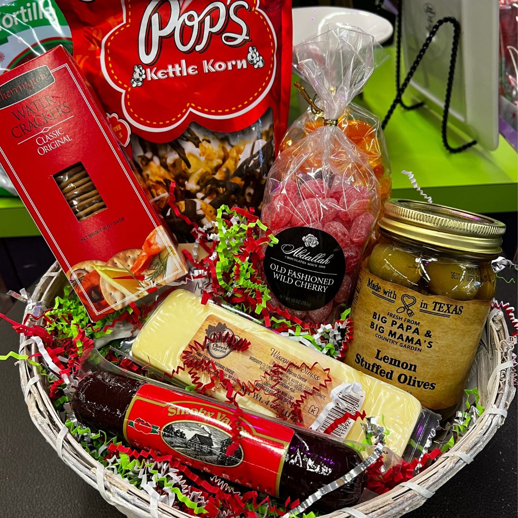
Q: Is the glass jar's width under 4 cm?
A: no
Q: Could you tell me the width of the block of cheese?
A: 4.5 cm
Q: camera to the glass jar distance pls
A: 39.6 cm
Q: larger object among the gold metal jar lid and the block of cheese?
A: the block of cheese
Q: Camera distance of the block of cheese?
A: 40.9 cm
